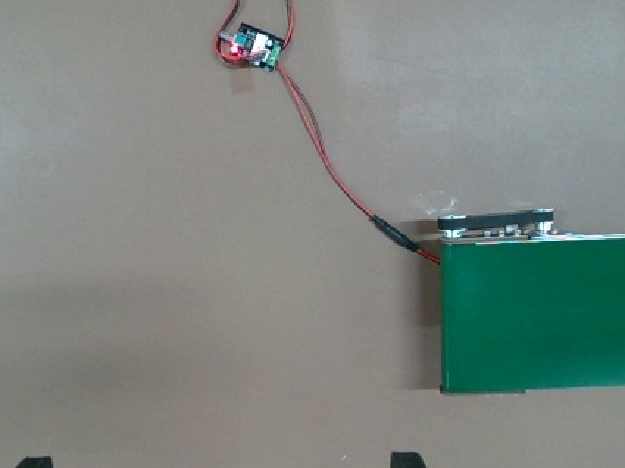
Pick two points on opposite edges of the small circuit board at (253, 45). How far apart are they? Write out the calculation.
Actual size: about 5.0 cm
Endpoints: (234, 38), (278, 56)
Size in pixels = sqrt((278 - 234)^2 + (56 - 38)^2) = 48 px
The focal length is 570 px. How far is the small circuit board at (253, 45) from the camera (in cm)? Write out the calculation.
Distance = focal length * actual size / size in pixels = 570 * 5.0 / 48 = 59.4 cm
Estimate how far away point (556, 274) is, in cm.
54.6
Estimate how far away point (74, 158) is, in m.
0.617
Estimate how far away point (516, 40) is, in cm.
58.2
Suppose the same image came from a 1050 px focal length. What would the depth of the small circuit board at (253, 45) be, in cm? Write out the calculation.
Distance = focal length * actual size / size in pixels = 1050 * 5.0 / 48 = 109.4 cm
